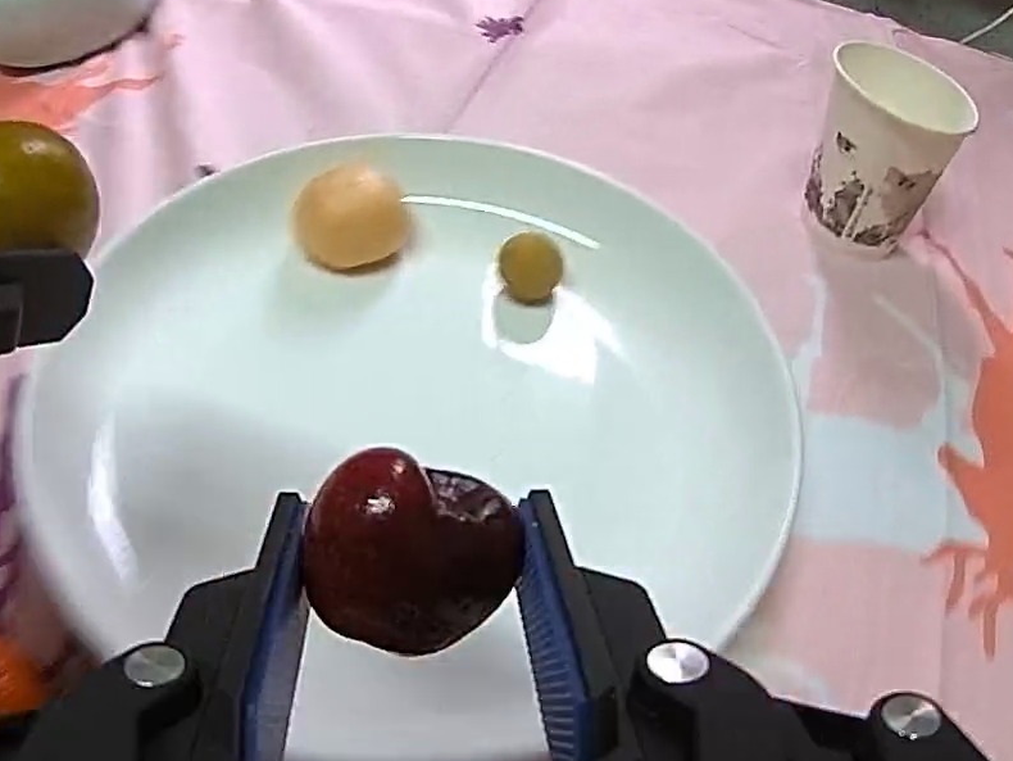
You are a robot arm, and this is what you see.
A scan reads the image's pixels row by row starting from the top. Which does it reach first, the paper cup seen at (895, 123) or the dark red fruit seen at (412, 552)?

the paper cup

Suppose you trimmed away the left half of the picture. Would most of the paper cup seen at (895, 123) remain?

yes

If the dark red fruit seen at (412, 552) and the paper cup seen at (895, 123) were moved into a crowded drawer, which would need the smaller clear patch, the paper cup seen at (895, 123) or the dark red fruit seen at (412, 552)?

the dark red fruit

Would the dark red fruit seen at (412, 552) slide through a gap that the paper cup seen at (895, 123) only barely fits through?

yes

A curtain drawn sideways across the camera's view hides the paper cup seen at (895, 123) sooner than the dark red fruit seen at (412, 552). Was it drawn from the right or left?

right

